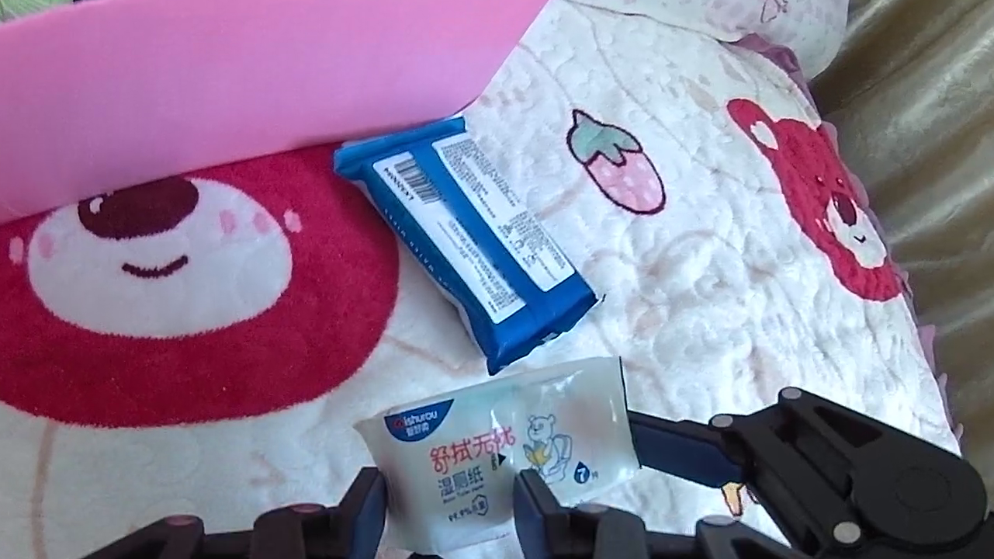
**Question:** How far away from the viewer does the wipes pack at (x=456, y=213) sit (mm)? Reply in plain English.
**Answer:** The distance between the lens and the wipes pack at (x=456, y=213) is 257 mm.

**Question:** How far away from the viewer does the white blanket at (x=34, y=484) sit (mm)? Reply in plain English.
**Answer:** The distance between the lens and the white blanket is 164 mm.

**Question:** I need the length of the wipes pack at (x=456, y=213). (in mm) Reply in plain English.
**Answer:** End to end, the wipes pack at (x=456, y=213) spans about 122 mm.

**Question:** How far is the white blanket at (x=34, y=484) from the wipes pack at (x=456, y=213) (mm)? Reply in plain English.
**Answer:** The distance of the white blanket at (x=34, y=484) from the wipes pack at (x=456, y=213) is about 209 mm.

